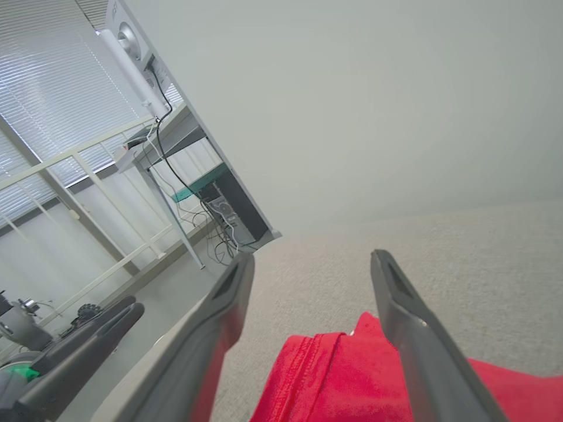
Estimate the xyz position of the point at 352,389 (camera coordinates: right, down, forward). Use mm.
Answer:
(42, 107, 162)

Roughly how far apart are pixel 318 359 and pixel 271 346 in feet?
0.426

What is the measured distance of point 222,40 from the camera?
0.765 metres

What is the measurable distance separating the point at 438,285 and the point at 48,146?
250.0 cm

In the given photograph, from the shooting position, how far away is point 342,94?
0.648 m

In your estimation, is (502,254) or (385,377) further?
(502,254)

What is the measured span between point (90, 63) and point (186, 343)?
2697 millimetres

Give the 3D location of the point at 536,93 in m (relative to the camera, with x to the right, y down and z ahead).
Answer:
(0.405, -0.189, 0.431)

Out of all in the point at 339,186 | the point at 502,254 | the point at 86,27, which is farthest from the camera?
the point at 86,27

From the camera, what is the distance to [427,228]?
352 mm

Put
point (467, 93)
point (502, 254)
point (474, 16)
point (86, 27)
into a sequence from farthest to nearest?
1. point (86, 27)
2. point (467, 93)
3. point (474, 16)
4. point (502, 254)

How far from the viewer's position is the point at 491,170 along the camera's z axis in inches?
20.90

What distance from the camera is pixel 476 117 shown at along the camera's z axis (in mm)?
503

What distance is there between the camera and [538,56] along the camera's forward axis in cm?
41.0

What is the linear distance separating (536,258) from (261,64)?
700 millimetres

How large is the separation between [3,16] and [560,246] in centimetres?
287.0

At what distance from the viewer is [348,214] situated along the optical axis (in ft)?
2.720

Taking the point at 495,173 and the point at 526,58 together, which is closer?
the point at 526,58

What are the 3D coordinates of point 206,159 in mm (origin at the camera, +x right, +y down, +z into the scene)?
(-575, -392, 2345)

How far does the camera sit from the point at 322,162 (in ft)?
2.578

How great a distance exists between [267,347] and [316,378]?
139 millimetres

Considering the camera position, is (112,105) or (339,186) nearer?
(339,186)

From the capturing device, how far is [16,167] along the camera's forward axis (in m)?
1.950
